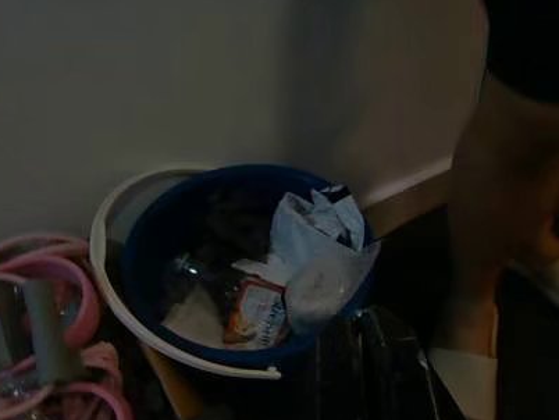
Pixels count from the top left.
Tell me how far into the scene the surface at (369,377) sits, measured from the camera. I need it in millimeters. I'd say 80 millimeters.
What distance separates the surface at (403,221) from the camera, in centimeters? It's roughly 96.8 centimeters from the lens.
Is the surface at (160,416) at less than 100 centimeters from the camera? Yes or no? yes
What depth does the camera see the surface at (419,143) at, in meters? The depth is 0.893 meters.
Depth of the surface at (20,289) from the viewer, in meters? Its depth is about 0.561 meters.
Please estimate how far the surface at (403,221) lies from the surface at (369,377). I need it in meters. The distance is about 0.912 meters.
